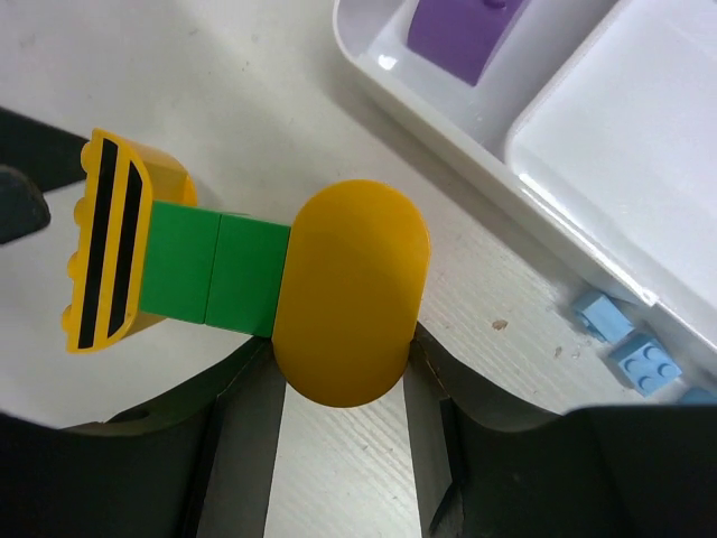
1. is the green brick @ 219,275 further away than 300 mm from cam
no
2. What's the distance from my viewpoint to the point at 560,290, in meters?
0.171 m
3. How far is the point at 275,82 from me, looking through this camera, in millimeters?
185 mm
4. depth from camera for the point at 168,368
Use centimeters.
20.3 cm
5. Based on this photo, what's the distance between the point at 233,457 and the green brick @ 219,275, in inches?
2.0 in
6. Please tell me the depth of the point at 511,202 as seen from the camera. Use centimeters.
14.9 cm
